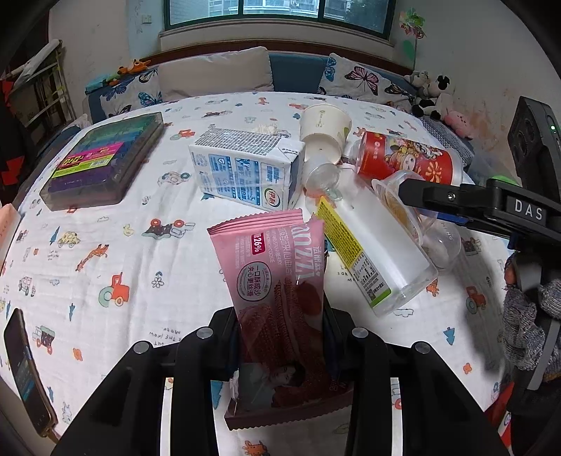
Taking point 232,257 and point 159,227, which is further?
point 159,227

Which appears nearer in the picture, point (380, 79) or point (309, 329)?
point (309, 329)

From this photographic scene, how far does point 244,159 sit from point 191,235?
87 mm

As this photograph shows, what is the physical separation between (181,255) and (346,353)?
16.1cm

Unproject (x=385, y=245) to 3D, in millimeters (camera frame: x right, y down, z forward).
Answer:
(77, 5, 145)

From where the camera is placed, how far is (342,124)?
24.5 centimetres

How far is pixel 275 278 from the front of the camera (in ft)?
0.294

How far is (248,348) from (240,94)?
54.6cm

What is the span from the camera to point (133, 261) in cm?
17.2

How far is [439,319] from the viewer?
0.505 ft

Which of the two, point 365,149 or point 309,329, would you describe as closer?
point 309,329

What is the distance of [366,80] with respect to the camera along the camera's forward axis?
0.886 meters

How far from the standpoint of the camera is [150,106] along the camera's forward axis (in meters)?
0.425

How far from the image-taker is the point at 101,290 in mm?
149

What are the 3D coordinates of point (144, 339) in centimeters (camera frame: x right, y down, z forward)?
(-10.7, 8.0, 13.4)

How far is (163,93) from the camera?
80.9cm

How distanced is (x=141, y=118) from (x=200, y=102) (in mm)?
174

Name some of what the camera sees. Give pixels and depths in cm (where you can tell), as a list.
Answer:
- blue-and-white milk carton (245,172): 18.5 cm
- clear plastic bottle (371,245)
- pink cookie wrapper (274,266): 9.0 cm
- red printed plastic cup (406,160): 18.4 cm
- phone (26,371)
- table (140,280): 16.2 cm
